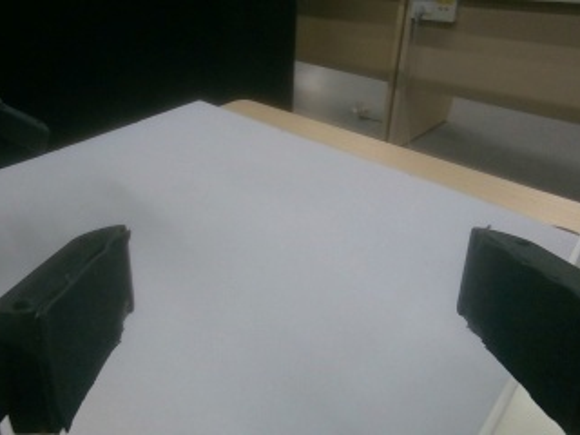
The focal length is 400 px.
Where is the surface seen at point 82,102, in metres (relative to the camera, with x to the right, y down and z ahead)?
(-0.510, -0.283, 0.928)

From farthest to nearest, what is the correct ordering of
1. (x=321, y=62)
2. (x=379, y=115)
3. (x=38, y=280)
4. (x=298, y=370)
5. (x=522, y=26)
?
(x=379, y=115) > (x=321, y=62) > (x=522, y=26) > (x=298, y=370) > (x=38, y=280)

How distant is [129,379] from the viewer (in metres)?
0.246

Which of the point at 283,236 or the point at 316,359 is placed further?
the point at 283,236

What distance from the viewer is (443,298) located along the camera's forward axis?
308 mm

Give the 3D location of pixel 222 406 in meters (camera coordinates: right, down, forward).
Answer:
(-0.041, 0.113, 0.232)

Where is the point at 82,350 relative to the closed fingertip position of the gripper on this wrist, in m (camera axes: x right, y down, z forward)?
(-0.037, 0.017, -0.045)

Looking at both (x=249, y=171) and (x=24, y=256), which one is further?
(x=249, y=171)

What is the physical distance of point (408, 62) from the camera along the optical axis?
1663 mm

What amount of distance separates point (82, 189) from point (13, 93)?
530mm

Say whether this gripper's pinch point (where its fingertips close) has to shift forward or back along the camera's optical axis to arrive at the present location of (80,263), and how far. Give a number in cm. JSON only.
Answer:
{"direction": "back", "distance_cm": 4.2}

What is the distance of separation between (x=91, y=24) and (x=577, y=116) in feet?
4.968

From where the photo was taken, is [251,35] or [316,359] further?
[251,35]

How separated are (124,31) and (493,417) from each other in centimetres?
111.3

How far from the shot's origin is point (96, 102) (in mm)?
963

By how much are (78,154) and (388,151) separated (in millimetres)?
421

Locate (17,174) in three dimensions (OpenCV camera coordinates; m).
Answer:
(-0.343, -0.054, 0.467)

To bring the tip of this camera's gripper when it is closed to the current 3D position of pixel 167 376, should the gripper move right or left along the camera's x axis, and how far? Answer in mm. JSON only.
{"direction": "left", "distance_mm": 79}

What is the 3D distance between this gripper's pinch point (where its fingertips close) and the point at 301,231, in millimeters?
266

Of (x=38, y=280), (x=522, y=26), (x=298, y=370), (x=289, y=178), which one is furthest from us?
(x=522, y=26)

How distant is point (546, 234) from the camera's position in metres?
0.371

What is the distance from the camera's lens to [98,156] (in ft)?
1.658

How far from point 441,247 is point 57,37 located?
36.08 inches

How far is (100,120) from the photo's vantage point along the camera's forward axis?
0.989 meters

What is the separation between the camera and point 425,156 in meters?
0.539

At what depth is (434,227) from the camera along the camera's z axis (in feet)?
1.256

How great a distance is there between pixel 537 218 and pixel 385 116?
1.503 metres
